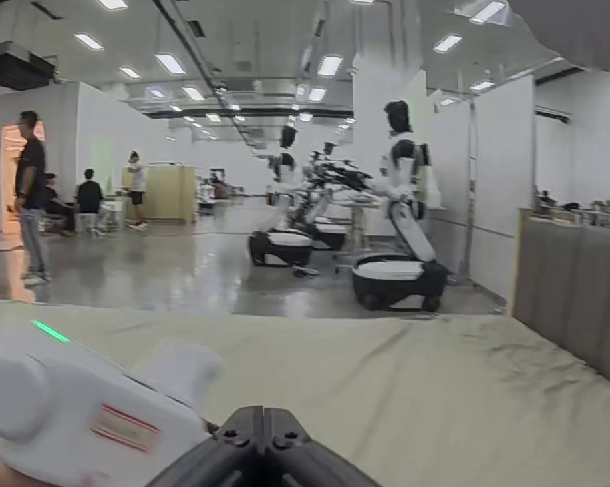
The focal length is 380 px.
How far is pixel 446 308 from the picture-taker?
288.3 centimetres

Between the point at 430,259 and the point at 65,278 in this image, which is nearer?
the point at 430,259

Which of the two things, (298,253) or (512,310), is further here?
(298,253)

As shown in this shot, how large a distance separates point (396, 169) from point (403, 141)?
21.4 centimetres

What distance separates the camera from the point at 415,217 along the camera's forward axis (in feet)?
9.372

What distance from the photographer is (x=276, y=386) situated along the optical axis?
767 mm

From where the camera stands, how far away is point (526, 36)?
7.135 m

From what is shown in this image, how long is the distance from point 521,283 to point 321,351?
0.777 m

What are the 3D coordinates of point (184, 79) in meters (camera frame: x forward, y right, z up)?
(7.887, -2.667, 3.796)

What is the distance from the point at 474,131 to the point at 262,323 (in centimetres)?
312.0

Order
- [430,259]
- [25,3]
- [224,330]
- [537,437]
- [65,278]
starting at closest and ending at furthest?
[537,437] < [224,330] < [430,259] < [65,278] < [25,3]

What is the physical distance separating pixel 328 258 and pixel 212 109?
519.6 centimetres

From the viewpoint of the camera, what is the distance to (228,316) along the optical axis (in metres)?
1.198

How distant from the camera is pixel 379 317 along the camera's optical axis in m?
2.689

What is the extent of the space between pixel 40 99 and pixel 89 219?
285.1 cm

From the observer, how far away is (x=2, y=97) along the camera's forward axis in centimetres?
576.7

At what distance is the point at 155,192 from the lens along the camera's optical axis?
742.5 cm

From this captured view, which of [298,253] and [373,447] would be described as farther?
[298,253]

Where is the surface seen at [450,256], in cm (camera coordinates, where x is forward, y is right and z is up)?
(396.9, 158.6, -13.4)

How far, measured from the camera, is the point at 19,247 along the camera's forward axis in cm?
494.2

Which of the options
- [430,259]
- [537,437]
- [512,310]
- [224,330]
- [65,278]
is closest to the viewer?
[537,437]

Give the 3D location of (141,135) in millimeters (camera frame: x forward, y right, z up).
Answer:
(7405, -3447, 2353)

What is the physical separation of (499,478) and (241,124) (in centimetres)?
847.4
